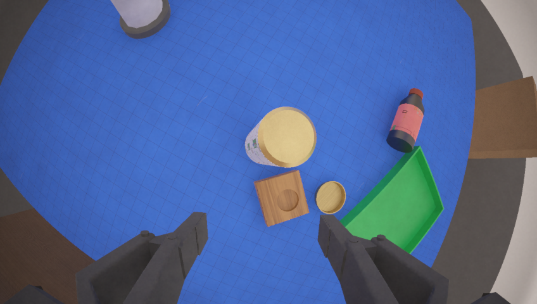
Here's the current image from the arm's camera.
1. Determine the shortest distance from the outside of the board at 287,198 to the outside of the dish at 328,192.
17mm
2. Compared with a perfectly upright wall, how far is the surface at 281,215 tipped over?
90 deg
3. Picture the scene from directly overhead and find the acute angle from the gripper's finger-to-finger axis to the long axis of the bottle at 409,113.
60 deg
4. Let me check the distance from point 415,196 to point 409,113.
171mm
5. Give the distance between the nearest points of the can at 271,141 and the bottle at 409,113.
188mm
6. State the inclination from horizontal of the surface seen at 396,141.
90 deg
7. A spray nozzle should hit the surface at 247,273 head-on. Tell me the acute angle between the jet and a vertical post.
0 deg
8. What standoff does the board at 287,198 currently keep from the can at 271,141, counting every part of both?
20mm
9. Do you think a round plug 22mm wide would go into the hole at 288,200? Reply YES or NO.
YES
